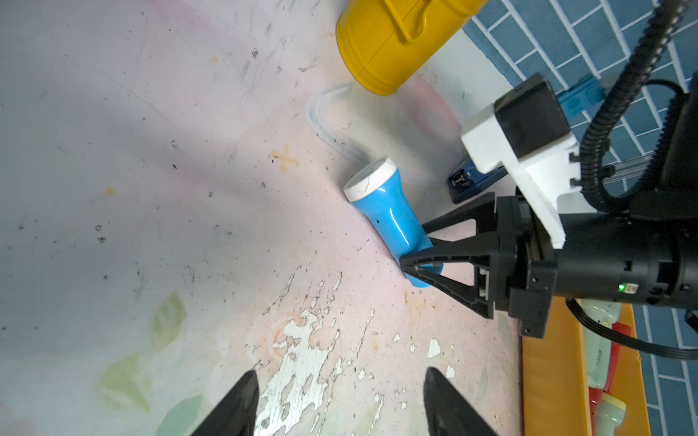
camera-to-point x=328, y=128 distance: 228 millimeters
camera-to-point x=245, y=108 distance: 190 millimeters
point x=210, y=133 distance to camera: 174 millimeters
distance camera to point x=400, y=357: 235 millimeters
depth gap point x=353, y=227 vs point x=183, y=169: 65 millimeters
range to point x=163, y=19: 168 millimeters
